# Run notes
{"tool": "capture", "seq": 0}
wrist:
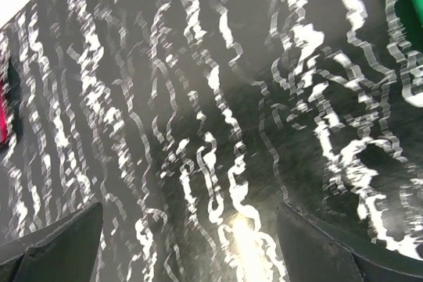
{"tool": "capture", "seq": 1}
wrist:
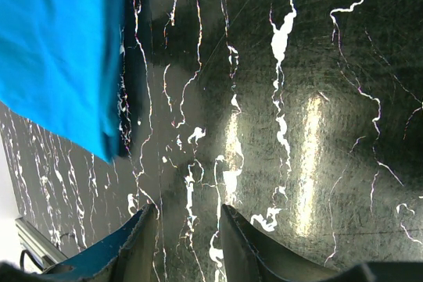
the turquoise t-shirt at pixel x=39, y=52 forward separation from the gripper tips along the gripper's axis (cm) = 22.0
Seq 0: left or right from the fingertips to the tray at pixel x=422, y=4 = right
